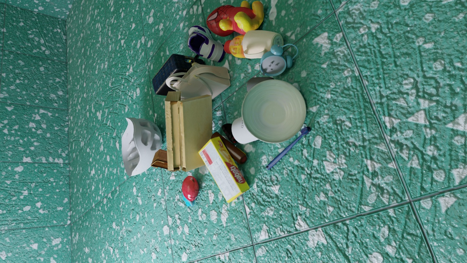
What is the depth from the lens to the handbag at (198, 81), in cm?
118.8
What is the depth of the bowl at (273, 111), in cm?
93.9
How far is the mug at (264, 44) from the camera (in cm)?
99.9
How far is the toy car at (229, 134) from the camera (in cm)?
112.3
